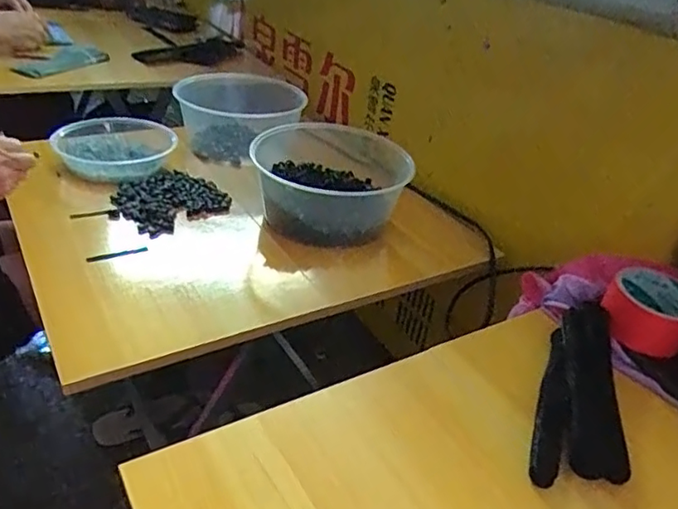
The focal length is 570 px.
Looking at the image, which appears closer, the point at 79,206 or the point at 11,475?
the point at 79,206

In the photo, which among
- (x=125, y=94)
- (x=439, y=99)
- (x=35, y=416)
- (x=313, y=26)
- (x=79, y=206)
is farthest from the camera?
(x=125, y=94)

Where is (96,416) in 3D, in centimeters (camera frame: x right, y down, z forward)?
(-48.2, 32.2, 114.2)

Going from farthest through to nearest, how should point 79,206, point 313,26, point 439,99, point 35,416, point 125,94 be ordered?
point 125,94
point 313,26
point 35,416
point 439,99
point 79,206

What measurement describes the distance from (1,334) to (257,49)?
104.4 centimetres

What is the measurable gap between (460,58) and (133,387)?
0.881 m

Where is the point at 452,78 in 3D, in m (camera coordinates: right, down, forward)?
(0.197, -0.304, 0.993)

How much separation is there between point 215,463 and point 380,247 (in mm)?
452

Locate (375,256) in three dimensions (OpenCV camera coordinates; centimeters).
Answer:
(5.2, 0.3, 82.2)

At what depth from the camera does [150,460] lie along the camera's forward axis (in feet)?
1.422

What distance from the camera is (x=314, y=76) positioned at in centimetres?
129.1

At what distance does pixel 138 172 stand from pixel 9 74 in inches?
22.80

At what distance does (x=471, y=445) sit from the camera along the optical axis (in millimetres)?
465

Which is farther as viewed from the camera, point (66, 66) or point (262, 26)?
point (262, 26)

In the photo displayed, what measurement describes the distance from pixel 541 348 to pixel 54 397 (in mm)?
1049

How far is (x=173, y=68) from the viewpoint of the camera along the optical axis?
4.376ft

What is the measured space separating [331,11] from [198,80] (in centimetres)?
32.9

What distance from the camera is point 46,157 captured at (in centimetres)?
90.5

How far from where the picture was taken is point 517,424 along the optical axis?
0.489 m

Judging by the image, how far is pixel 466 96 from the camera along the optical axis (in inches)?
39.67

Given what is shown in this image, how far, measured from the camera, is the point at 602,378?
1.738 feet

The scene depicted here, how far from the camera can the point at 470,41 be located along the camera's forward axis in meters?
0.924

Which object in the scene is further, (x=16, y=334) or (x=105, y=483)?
(x=105, y=483)
